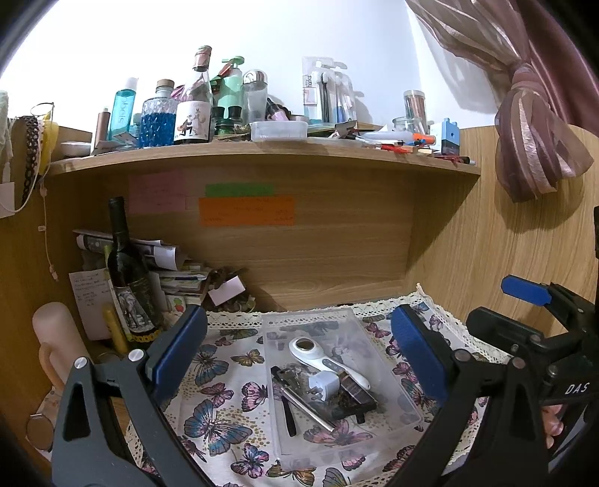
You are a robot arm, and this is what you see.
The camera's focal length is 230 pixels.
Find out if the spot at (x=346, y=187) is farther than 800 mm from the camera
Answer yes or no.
No

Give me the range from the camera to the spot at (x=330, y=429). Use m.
~0.216 m

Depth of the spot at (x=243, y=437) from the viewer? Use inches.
~8.1 in

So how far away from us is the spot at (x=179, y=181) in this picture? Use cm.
~42.7 cm

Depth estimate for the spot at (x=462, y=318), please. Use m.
~0.377 m

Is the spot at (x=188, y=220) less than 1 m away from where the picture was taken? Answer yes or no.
Yes

